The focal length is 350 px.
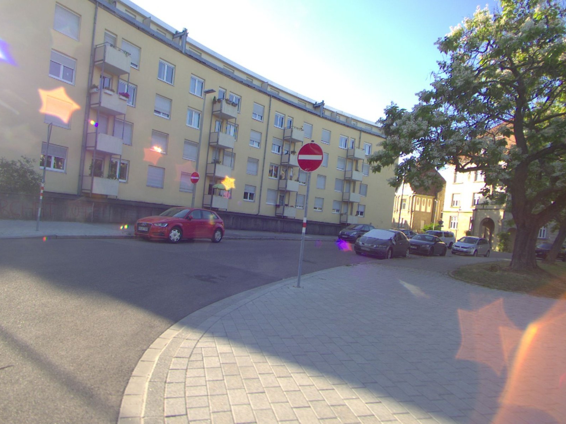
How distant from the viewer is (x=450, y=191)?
6382 centimetres

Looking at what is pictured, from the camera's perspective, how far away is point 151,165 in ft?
91.0

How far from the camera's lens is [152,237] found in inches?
497

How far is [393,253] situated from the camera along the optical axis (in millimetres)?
17589

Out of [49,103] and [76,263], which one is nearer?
[76,263]

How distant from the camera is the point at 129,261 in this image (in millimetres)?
8142

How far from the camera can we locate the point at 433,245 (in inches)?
898

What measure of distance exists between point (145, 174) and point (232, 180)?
9465mm

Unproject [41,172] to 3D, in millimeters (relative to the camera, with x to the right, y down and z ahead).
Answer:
(-14801, -2333, 20902)

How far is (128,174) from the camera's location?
2606 cm

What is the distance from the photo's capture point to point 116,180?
2372cm

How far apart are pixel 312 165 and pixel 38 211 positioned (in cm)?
1231

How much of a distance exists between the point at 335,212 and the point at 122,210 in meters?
32.5

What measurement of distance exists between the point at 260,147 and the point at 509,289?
30.1 meters

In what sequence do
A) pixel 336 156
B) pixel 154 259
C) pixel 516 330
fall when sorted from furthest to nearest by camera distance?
1. pixel 336 156
2. pixel 154 259
3. pixel 516 330

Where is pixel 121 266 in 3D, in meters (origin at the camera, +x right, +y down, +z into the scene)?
(-3.55, 1.15, 7.50)

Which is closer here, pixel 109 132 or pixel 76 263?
pixel 76 263

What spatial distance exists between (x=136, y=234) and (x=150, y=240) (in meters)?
1.02

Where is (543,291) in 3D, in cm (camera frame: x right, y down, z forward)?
(705, 209, 967)

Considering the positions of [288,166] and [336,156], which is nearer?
[288,166]

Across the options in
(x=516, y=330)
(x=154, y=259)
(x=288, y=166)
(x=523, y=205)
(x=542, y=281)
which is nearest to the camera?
(x=516, y=330)

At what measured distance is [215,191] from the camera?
33303mm

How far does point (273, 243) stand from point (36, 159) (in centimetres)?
1520
